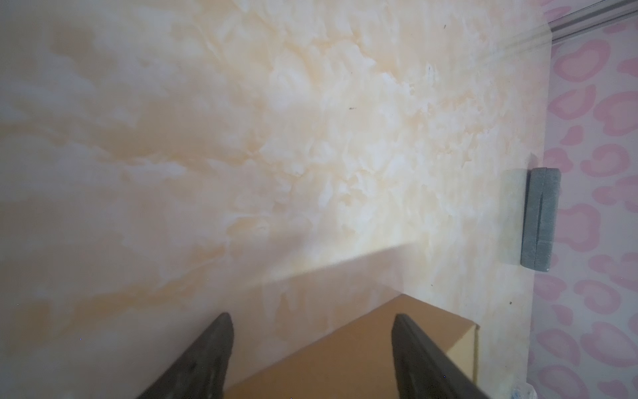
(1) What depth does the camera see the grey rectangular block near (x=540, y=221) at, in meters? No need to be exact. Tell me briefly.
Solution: The grey rectangular block near (x=540, y=221) lies at roughly 0.37 meters from the camera.
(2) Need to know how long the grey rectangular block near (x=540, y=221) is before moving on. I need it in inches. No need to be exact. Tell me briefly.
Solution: The maximum extent of the grey rectangular block near (x=540, y=221) is roughly 6 inches.
